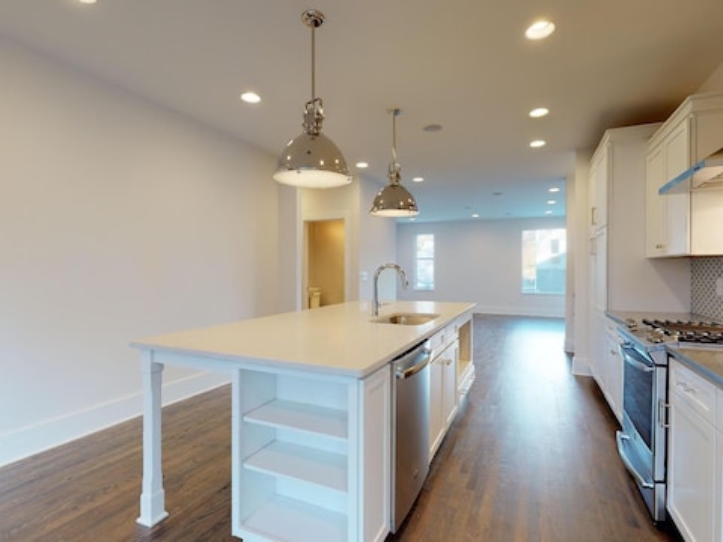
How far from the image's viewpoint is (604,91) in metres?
3.13

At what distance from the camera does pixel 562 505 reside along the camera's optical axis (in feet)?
7.03

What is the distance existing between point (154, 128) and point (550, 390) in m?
4.52

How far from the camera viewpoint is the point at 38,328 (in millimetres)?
2726

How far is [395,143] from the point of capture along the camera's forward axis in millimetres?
4390

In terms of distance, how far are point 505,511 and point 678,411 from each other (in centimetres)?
95

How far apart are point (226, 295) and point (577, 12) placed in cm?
372

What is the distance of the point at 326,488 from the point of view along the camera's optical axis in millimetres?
1575

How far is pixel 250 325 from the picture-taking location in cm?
241

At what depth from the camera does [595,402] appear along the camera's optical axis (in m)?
3.73

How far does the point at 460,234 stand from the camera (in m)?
11.1

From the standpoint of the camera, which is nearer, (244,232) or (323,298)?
(244,232)

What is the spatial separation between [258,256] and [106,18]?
2.71 m

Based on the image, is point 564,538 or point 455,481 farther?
point 455,481

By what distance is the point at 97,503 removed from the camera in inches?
83.5

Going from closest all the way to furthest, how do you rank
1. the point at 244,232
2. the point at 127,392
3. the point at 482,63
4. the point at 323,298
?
the point at 482,63, the point at 127,392, the point at 244,232, the point at 323,298

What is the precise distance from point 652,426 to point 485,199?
6.34 meters

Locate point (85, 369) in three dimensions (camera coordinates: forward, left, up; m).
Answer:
(3.01, 2.06, -0.74)

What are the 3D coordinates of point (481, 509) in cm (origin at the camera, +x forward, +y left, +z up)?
(210, -62, -124)

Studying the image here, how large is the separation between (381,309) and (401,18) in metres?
2.06

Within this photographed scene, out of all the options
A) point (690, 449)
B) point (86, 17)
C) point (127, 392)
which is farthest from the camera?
point (127, 392)

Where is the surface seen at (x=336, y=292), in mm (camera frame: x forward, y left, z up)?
(7742, 479, -419)

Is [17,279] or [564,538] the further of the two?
[17,279]
